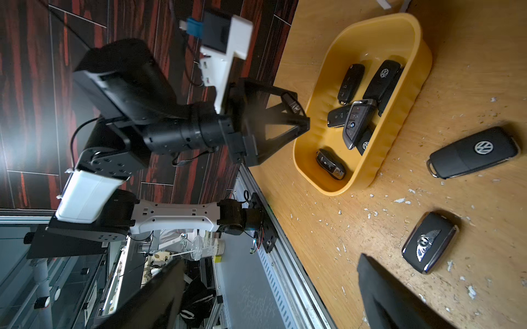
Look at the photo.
<question>If the camera turned away from the tray @ (383, 38) by mistake, from which edge of the view would the tray @ (383, 38) leave, left or right?</question>
<answer>right</answer>
<question>In the camera image, if the gripper moves a little to the left, is it moving away from or toward the black car key @ (484, 156)?</question>
<answer>away from</answer>
<question>Does the black car key @ (484, 156) fall inside the left half of the frame?</question>
<answer>no</answer>
